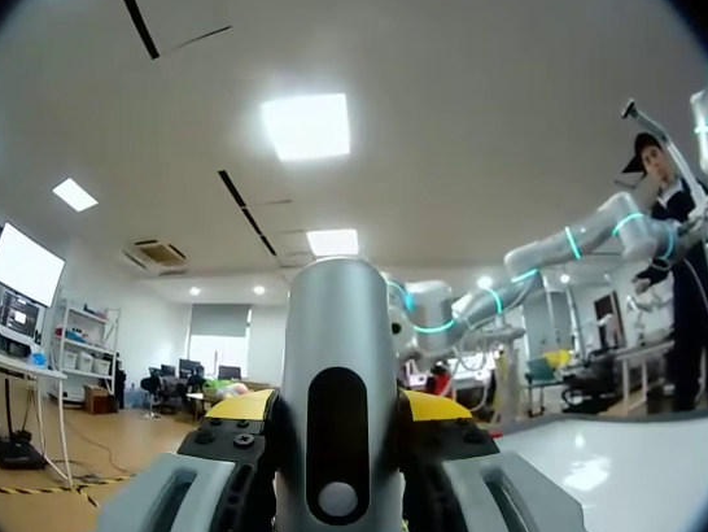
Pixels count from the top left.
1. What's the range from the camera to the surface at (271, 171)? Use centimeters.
The camera is 230.0 cm from the surface at (271, 171).
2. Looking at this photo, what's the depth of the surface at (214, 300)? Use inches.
Somewhere near 196.2 in.
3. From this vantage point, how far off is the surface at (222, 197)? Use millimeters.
About 2534 mm.
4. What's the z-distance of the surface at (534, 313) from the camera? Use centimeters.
Roughly 456.9 cm from the viewpoint.
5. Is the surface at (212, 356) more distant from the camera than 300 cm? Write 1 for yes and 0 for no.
1
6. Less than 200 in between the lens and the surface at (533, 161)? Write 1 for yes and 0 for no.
1
